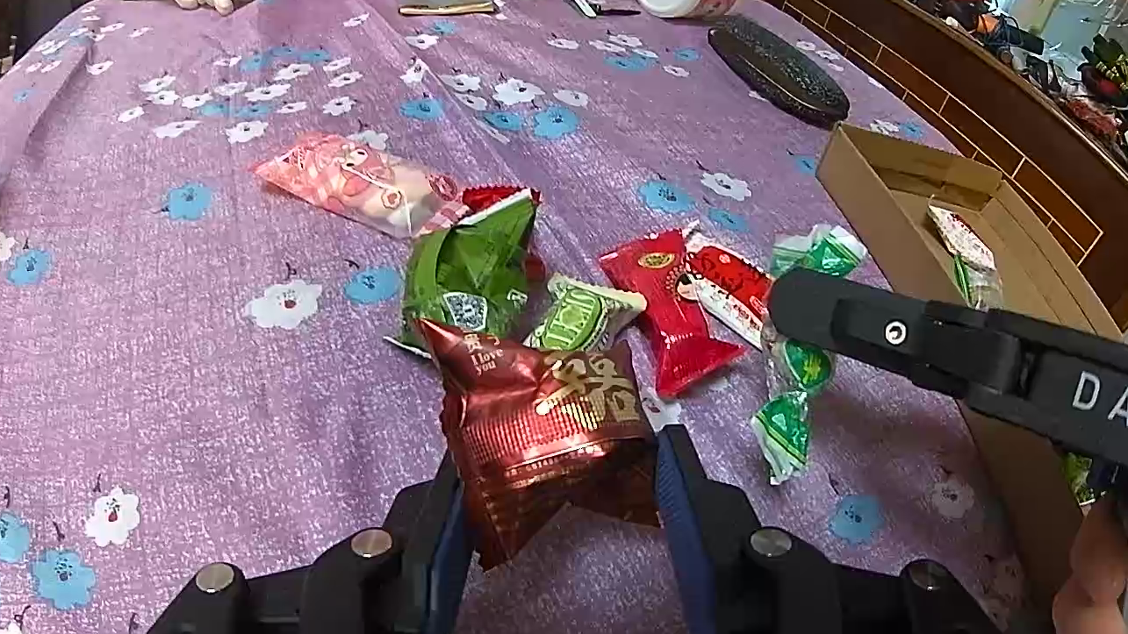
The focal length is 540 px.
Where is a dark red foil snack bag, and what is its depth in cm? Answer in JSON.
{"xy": [543, 419], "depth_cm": 10.3}
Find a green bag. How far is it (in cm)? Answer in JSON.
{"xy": [470, 269], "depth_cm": 16.3}
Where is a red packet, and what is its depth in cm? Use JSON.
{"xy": [667, 312], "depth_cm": 18.2}
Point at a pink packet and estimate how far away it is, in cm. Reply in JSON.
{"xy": [361, 181], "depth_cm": 19.6}
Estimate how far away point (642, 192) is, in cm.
25.0
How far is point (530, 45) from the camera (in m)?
0.355
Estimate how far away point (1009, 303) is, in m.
0.269
